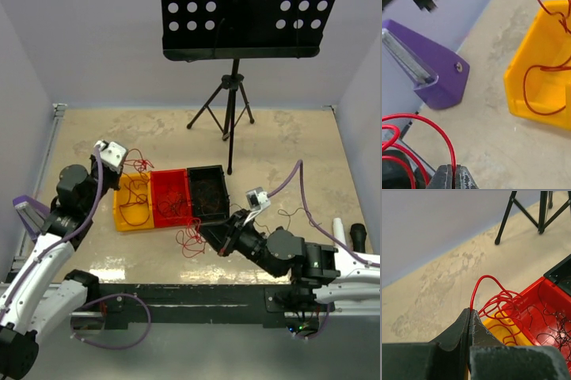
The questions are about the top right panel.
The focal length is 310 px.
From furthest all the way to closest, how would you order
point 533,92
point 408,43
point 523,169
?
point 408,43 → point 533,92 → point 523,169

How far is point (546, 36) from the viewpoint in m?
0.519

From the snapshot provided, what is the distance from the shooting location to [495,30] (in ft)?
2.312

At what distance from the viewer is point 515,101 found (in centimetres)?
49.0

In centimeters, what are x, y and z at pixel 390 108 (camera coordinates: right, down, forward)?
(-21.2, 3.4, 76.0)

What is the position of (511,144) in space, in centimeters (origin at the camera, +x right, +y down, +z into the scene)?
(5.6, 8.1, 51.0)

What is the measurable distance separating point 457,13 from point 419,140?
0.337 meters

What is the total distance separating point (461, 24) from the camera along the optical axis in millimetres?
823

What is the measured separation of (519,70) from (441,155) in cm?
23.3

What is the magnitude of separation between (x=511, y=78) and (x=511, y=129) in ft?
0.306

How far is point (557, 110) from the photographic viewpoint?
1.402ft

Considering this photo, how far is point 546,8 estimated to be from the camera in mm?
507

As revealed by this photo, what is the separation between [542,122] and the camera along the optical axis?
0.458 m

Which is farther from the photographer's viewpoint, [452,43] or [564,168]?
[452,43]

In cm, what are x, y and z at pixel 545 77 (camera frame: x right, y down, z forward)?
(11.2, -2.7, 52.7)

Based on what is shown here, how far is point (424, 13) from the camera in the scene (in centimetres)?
75.7

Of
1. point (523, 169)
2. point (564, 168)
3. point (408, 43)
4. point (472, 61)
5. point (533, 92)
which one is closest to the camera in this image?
point (564, 168)

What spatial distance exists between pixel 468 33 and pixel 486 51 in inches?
6.69

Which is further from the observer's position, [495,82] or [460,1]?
[460,1]

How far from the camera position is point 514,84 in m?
0.487

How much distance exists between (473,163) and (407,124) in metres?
0.299

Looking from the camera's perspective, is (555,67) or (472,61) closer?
(555,67)

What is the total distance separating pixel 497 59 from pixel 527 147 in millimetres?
228
